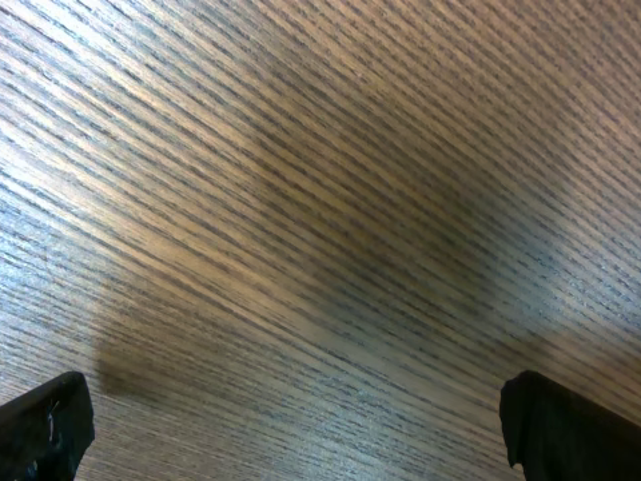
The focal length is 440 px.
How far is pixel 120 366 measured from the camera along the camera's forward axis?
0.100 meters

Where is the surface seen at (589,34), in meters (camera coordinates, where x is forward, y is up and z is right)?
(0.088, 0.041, 0.054)

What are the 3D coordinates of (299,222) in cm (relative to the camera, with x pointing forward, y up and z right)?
(9.4, 0.4, -0.5)

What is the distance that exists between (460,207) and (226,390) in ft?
0.232

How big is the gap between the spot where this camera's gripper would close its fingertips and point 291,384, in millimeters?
13

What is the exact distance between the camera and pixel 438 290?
0.104m

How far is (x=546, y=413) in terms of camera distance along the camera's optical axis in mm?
83

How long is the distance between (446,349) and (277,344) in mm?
43

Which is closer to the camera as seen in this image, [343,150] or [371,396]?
[343,150]

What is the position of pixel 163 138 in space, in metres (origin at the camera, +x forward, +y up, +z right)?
(0.084, 0.020, -0.031)

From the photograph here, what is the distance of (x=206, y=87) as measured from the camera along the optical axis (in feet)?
0.270

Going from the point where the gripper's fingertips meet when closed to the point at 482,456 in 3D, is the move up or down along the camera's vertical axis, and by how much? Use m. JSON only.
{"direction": "down", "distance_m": 0.027}

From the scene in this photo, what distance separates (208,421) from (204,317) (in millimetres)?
30

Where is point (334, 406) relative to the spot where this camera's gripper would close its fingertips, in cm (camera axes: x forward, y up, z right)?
(1.7, -0.9, 0.8)

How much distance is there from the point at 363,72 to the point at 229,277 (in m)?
0.051

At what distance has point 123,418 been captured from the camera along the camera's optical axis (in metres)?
0.105

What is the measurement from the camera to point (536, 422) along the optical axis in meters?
0.087

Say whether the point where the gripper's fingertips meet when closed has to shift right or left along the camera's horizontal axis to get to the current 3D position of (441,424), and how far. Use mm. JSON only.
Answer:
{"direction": "right", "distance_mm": 37}

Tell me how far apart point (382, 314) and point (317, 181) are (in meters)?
0.036

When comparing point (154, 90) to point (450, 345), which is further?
point (450, 345)

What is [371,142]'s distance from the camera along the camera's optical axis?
0.295ft

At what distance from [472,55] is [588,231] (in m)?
0.051

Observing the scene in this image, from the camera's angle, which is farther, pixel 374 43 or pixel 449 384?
pixel 449 384

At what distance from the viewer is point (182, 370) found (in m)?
0.103

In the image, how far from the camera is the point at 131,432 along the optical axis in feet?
0.350
